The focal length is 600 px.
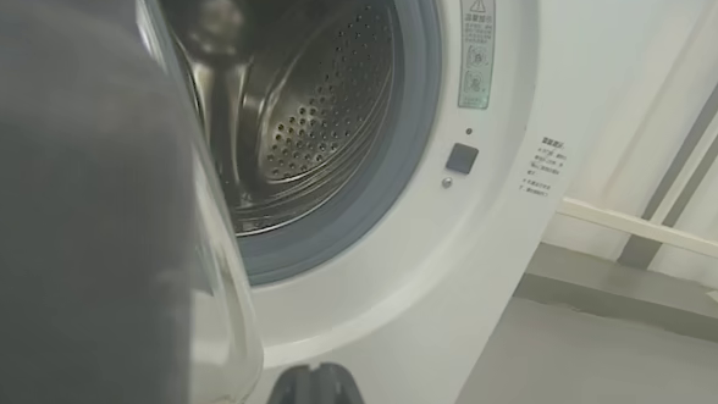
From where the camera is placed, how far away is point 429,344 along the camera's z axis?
1.790 ft

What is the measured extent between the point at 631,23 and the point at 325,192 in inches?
10.16

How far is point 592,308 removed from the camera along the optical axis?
1469 mm

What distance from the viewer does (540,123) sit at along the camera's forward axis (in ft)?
1.544

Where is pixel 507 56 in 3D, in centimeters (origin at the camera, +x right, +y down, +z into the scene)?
(10.7, -10.4, 45.9)

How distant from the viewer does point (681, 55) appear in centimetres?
135.9

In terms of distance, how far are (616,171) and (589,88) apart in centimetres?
110.8

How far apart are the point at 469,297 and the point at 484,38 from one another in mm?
215

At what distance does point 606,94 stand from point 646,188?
3.794ft

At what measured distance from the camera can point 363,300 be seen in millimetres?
531

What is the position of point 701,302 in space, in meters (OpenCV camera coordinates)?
(0.863, 0.255, 1.539)

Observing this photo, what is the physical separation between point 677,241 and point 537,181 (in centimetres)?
120.5

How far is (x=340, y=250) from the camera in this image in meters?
0.510

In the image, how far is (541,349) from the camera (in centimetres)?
121.4

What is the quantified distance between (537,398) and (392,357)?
0.613 m

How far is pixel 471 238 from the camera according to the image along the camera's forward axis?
0.506 m

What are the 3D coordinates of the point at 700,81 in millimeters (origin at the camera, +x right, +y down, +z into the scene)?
(756, -265, 1405)

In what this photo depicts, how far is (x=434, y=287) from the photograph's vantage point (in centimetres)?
51.8
